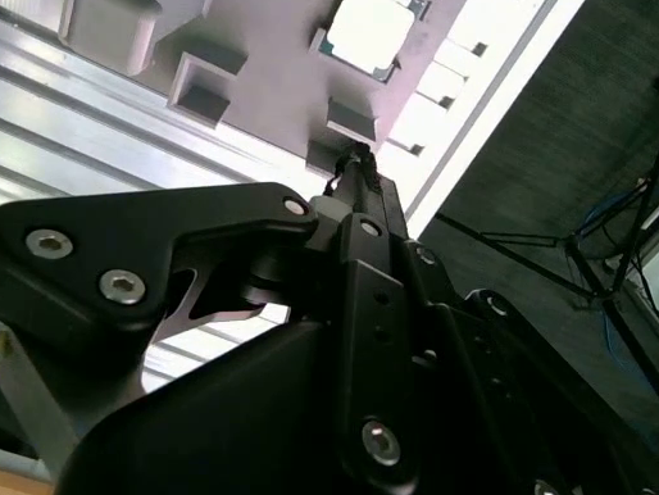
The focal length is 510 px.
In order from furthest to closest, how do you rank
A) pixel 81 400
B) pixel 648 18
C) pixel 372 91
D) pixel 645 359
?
pixel 648 18
pixel 645 359
pixel 372 91
pixel 81 400

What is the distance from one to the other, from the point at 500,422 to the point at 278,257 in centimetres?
5.6

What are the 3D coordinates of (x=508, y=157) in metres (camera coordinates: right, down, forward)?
(0.445, -0.225, 1.252)

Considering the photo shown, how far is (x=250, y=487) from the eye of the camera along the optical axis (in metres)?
0.06

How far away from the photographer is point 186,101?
313mm

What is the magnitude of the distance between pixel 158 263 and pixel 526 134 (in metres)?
1.27

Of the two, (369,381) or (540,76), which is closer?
(369,381)

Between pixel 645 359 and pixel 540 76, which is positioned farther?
pixel 540 76

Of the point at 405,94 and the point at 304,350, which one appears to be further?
the point at 405,94

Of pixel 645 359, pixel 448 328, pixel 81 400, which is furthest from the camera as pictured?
pixel 645 359

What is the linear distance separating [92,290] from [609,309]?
1.13m

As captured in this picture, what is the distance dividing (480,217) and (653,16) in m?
0.59

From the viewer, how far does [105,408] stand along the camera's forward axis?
7.1 centimetres

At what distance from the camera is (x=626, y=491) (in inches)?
3.33

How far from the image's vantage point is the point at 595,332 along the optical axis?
1.56m

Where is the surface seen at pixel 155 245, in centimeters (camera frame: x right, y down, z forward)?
(-2.9, 0.0, 8.6)

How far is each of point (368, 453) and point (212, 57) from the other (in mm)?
287

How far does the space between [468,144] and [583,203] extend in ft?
3.67

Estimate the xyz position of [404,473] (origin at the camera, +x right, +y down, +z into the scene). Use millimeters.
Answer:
(10, 29, 65)

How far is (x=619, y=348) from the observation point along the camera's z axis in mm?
1586

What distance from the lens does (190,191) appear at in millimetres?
103

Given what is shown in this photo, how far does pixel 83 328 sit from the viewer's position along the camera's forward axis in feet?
0.23

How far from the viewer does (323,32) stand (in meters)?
0.30
